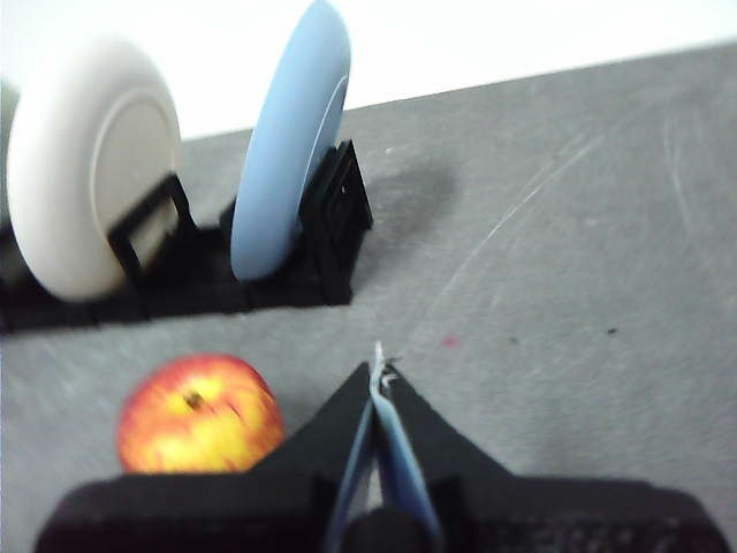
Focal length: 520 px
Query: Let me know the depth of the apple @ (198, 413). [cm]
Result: Approximately 22.4 centimetres.
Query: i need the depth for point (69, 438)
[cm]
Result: The camera is 32.1 centimetres from point (69, 438).
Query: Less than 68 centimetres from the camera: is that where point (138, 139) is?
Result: Yes
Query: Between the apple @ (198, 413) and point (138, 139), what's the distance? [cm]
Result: Roughly 25.8 centimetres in a straight line.
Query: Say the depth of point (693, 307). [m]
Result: Point (693, 307) sits about 0.292 metres away.
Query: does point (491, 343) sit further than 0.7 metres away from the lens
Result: No
